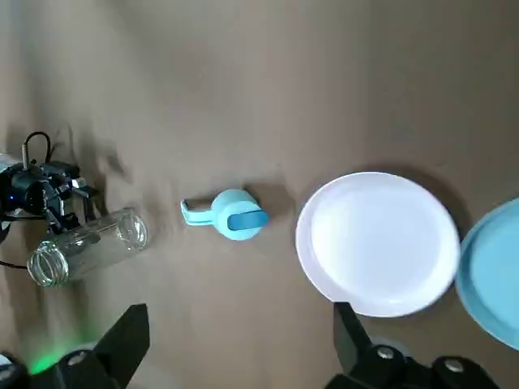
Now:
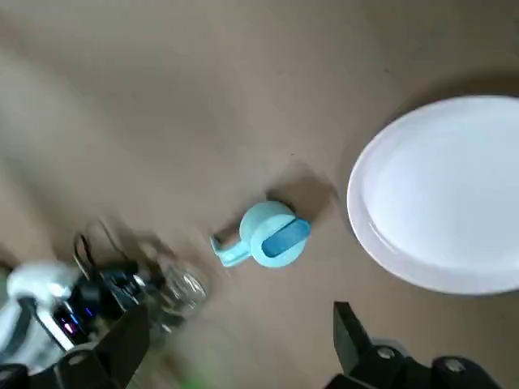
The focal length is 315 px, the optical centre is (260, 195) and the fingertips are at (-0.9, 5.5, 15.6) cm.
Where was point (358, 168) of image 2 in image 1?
[316, 195]
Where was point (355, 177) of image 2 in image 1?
[312, 202]
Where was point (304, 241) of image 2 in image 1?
[259, 229]
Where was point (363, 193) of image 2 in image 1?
[313, 215]
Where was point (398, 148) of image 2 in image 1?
[347, 193]
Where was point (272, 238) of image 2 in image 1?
[238, 216]
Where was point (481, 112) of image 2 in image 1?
[405, 191]
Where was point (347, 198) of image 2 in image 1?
[301, 214]
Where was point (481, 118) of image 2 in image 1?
[405, 195]
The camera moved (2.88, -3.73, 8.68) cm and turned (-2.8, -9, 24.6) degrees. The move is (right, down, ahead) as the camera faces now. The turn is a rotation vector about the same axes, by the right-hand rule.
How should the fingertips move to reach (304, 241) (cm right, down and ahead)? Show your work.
Same point in image 1: (259, 229)
Lens distortion: small
Corrected for the turn = (259, 229) rotated by (2.8, 9, -24.6) degrees = (318, 201)
Shift in y = 201 - 241 = -40 px
Pixels from centre = 201 - 195 = 6 px
Depth = (focal length × move down - pixels from centre × move ahead) / shift = (315 × (-3.73) - 6 × 8.68) / (-40) = (-1174.95 - 52.08) / (-40) = -1227.03 / (-40) = 30.7 cm
Right of the camera = (x - centre x) × depth / focal length = (304 - 260) × 30.7 / 315 = 4.3 cm
Down from the camera = (y - centre y) × depth / focal length = (241 - 195) × 30.7 / 315 = 4.5 cm
Offset = (right, down, depth) - fingertips = (4.3, 4.5, 30.7) - (-0.9, 5.5, 15.6) = (5.2, -1.0, 15.1) cm
Would closing now pinch that exact spot? no
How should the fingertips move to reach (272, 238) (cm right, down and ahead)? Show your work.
Same point in image 1: (238, 216)
Lens distortion: small
Corrected for the turn = (238, 216) rotated by (2.8, 9, -24.6) degrees = (294, 198)
Shift in y = 198 - 238 = -40 px
Pixels from centre = 198 - 195 = 3 px
Depth = (focal length × move down - pixels from centre × move ahead) / shift = (315 × (-3.73) - 3 × 8.68) / (-40) = (-1174.95 - 26.04) / (-40) = -1200.99 / (-40) = 30.0 cm
Right of the camera = (x - centre x) × depth / focal length = (272 - 260) × 30.0 / 315 = 1.1 cm
Down from the camera = (y - centre y) × depth / focal length = (238 - 195) × 30.0 / 315 = 4.1 cm
Offset = (right, down, depth) - fingertips = (1.1, 4.1, 30.0) - (-0.9, 5.5, 15.6) = (2.0, -1.4, 14.4) cm
Would closing now pinch that exact spot? no
